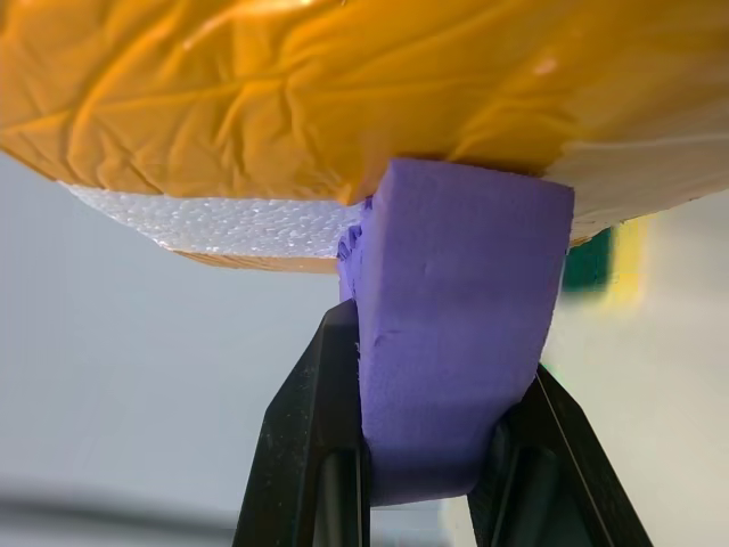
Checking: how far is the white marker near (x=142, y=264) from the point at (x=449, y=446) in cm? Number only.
can't see any white marker
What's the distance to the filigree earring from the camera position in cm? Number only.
not visible
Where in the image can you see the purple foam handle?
(x=456, y=343)
